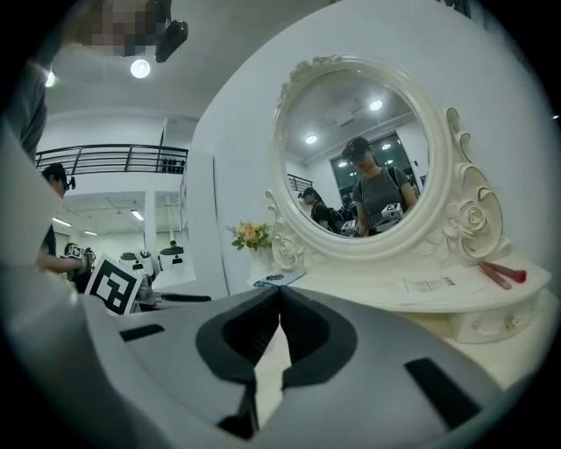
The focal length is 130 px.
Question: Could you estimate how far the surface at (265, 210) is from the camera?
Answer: 580 mm

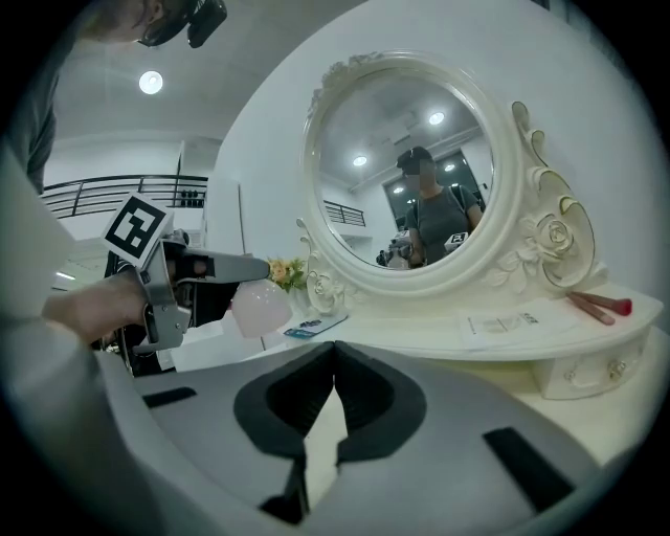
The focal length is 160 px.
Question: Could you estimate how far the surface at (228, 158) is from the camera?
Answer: 1404 mm

